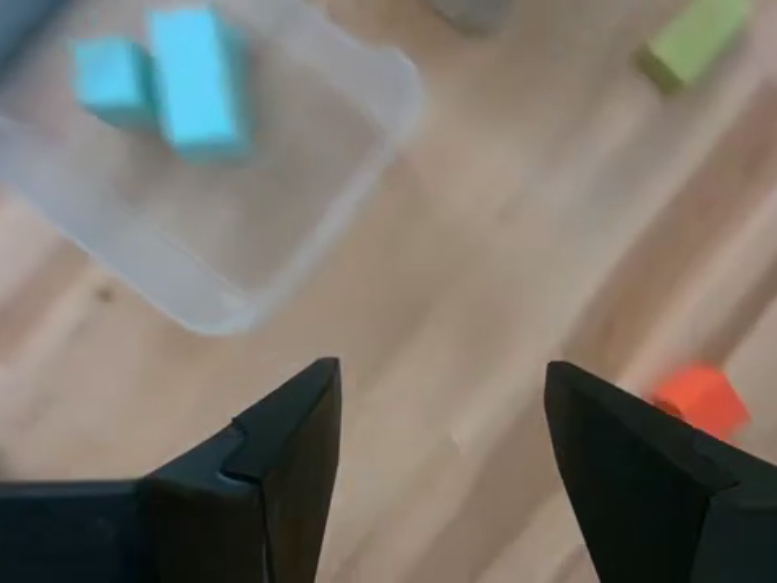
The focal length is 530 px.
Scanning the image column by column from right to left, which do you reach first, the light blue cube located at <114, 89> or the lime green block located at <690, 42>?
the lime green block

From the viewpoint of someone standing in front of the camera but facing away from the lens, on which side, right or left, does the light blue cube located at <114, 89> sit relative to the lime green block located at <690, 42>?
left

